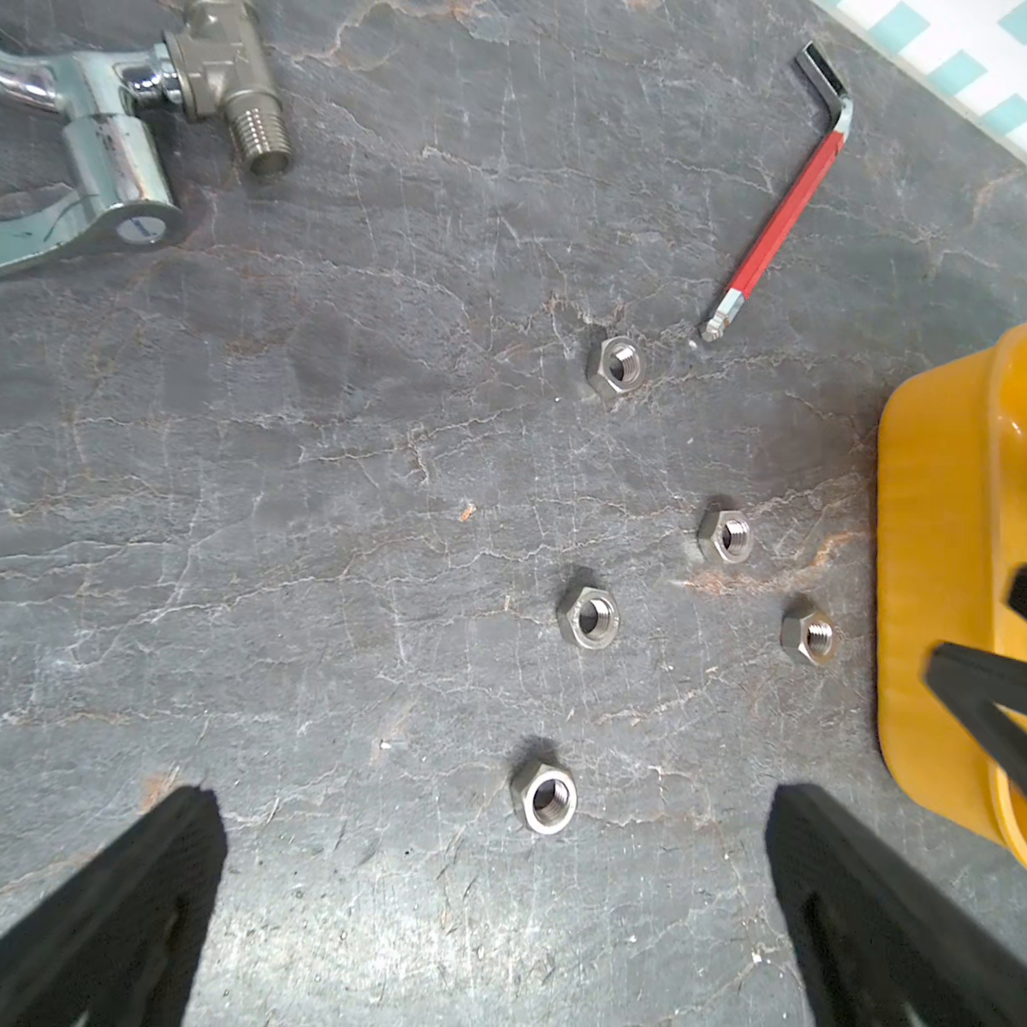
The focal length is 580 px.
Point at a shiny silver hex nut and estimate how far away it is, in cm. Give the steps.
Pixel: (543, 786)
Endpoints: (510, 788), (575, 808)
Size in the image = √((575 − 510)² + (808 − 788)²) = 68 px
Physical size ≈ 2.9 cm
Depth = focal length × physical size / size in the image = 580 × 2.9 / 68 = 24.7 cm
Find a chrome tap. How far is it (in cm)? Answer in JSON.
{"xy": [201, 73], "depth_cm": 19.6}
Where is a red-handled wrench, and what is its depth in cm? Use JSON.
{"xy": [812, 62], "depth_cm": 32.8}
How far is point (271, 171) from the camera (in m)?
0.217
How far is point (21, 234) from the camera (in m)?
0.184
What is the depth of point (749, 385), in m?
0.300
